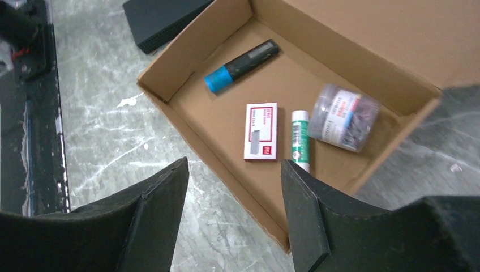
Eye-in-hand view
The Euclidean distance from the gripper fingertips to the glue stick near 300,147 is 13.3 cm.
The lateral shift required before the jaws line up with the cardboard near 329,55 is 10.4 cm to the right.
The gap from the gripper tips to the marker near 235,68 is around 19.9 cm.
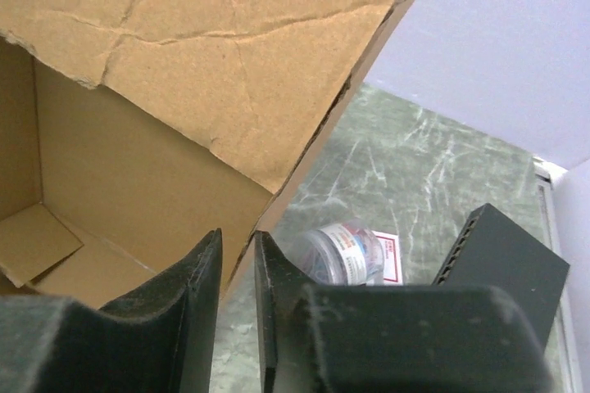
The Euclidean distance from the gripper fingertips to the box near 116,135 is 12.4 cm.
